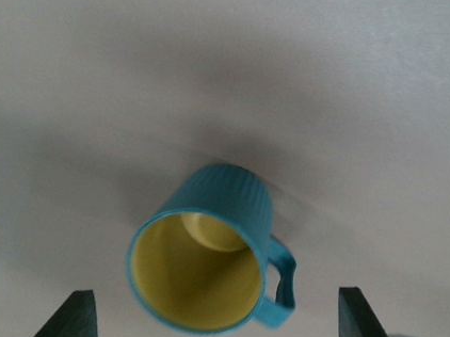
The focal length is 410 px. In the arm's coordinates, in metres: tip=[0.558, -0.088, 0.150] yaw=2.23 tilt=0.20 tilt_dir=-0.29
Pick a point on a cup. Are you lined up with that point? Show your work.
Cup: at (205, 261)
Going straight down, the gripper lands at: (262, 175)
Offset right in the picture ≈ -0.041 m
Offset up in the picture ≈ -0.062 m
Picture right, in the arm's axes = (cos(yaw), sin(yaw)) = (cos(2.23), sin(2.23)) = (-0.612, 0.790)
Picture up, in the arm's axes = (-sin(yaw), cos(yaw)) = (-0.790, -0.612)
Move = offset right × picture right + offset up × picture up = -0.041 × (-0.612, 0.790) + (-0.062) × (-0.790, -0.612) = (0.074, 0.006) m
New position = tip + move = (0.558, -0.088) + (0.074, 0.006) = (0.632, -0.082) m
Distance to move = √(0.074² + 0.006²) = 0.074 m
Lined up (within 0.02 m)? 0.074 ≥ 0.02, so no
